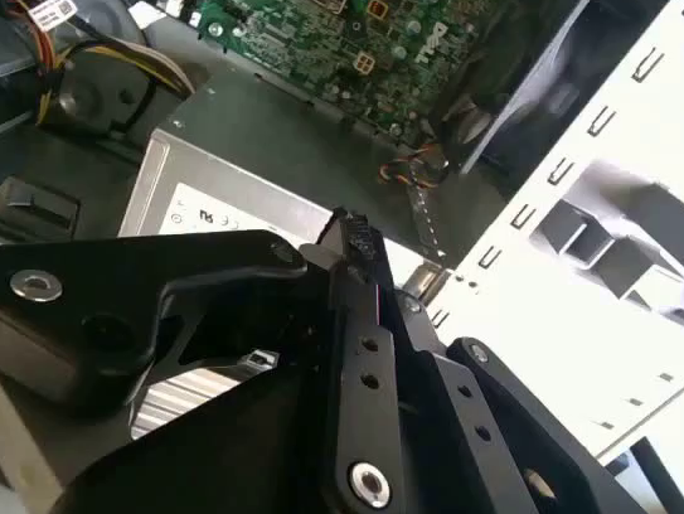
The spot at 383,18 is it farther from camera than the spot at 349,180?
Yes
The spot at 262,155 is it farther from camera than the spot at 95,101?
No
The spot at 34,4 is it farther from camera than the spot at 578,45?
Yes
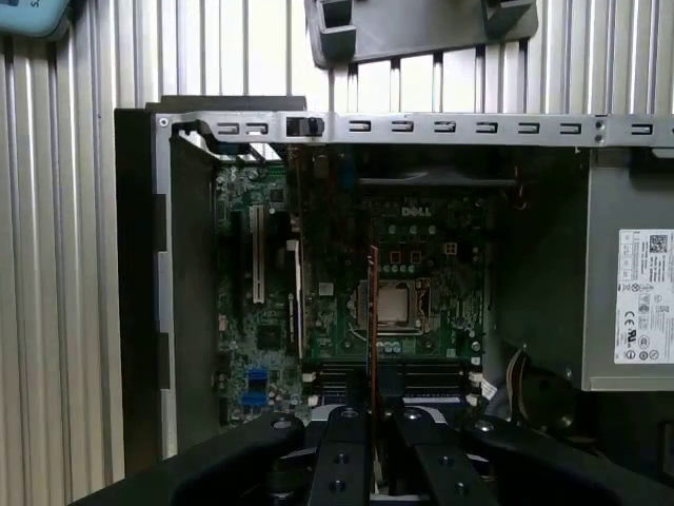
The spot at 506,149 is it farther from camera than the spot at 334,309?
No
